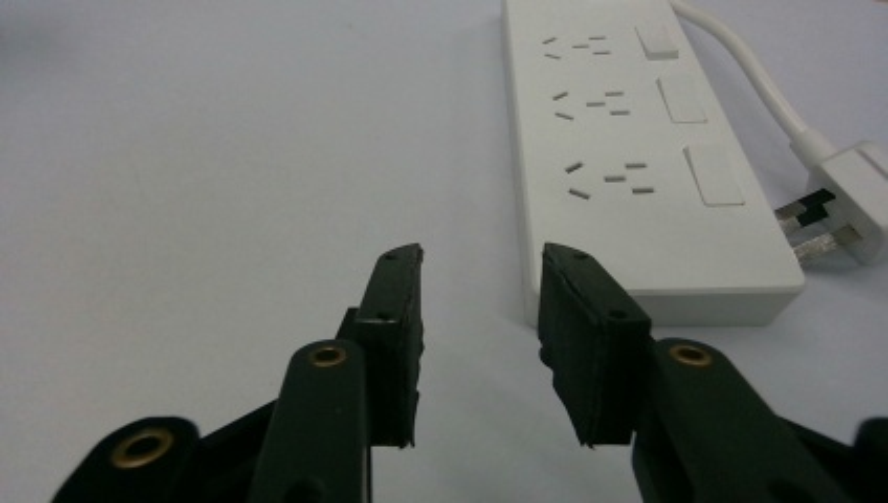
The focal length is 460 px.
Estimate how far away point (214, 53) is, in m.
0.30
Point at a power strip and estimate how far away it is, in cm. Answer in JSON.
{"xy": [639, 191], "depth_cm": 16.8}
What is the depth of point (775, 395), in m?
0.15
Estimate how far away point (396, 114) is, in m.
0.24
